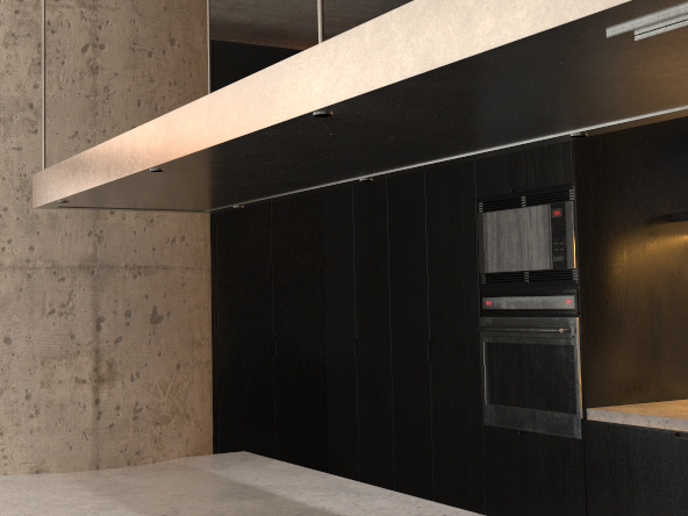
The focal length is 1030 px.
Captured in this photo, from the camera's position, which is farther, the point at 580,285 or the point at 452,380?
the point at 452,380

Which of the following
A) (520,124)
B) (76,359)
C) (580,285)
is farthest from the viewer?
(580,285)

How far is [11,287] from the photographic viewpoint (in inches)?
118

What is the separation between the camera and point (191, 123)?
5.92ft

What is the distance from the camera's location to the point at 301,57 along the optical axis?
1462 millimetres

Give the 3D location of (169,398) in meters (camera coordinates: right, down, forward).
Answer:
(-0.55, 0.44, 3.23)

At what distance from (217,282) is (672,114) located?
4.70m

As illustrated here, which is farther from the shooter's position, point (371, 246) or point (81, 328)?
point (371, 246)

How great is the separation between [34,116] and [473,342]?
2784 millimetres

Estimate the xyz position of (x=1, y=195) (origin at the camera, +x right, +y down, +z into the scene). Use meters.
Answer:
(-1.02, -0.18, 3.01)

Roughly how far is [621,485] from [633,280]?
94cm

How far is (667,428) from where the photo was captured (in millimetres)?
4173

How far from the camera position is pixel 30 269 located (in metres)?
3.01

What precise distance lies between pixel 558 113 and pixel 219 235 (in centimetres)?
468

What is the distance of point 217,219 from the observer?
608cm

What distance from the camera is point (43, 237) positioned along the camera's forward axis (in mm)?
3021

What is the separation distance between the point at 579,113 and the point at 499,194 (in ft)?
11.5

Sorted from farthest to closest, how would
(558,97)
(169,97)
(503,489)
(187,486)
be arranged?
1. (503,489)
2. (169,97)
3. (187,486)
4. (558,97)

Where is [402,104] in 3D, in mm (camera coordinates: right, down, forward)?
(80, -211, 1412)

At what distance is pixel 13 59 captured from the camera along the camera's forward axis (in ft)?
9.95

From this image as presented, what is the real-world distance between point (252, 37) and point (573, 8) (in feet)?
19.1

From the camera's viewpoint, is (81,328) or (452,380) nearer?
(81,328)

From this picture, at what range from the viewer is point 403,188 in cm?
569
